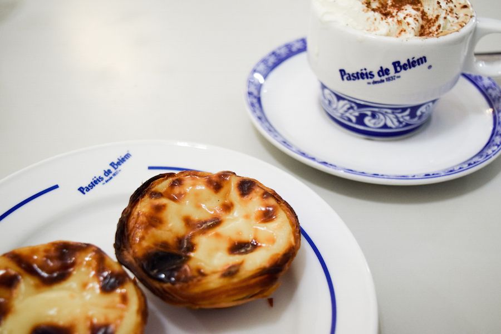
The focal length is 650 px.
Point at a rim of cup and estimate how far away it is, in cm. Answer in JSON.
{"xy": [409, 39], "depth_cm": 32.4}
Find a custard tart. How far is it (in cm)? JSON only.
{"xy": [206, 237], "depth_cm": 27.8}
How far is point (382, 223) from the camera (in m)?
0.324
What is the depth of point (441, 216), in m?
0.327
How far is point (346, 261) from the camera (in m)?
0.278
